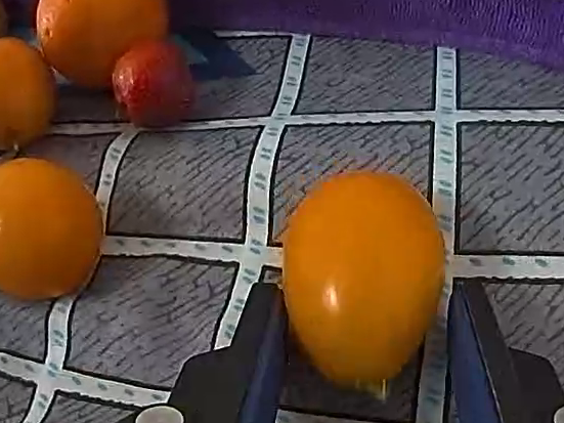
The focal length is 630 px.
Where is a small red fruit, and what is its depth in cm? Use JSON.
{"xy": [153, 85], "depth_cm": 15.5}
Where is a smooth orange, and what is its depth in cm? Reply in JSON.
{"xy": [101, 6], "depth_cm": 15.9}
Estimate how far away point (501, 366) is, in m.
0.086
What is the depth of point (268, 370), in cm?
9.1
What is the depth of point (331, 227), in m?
0.109
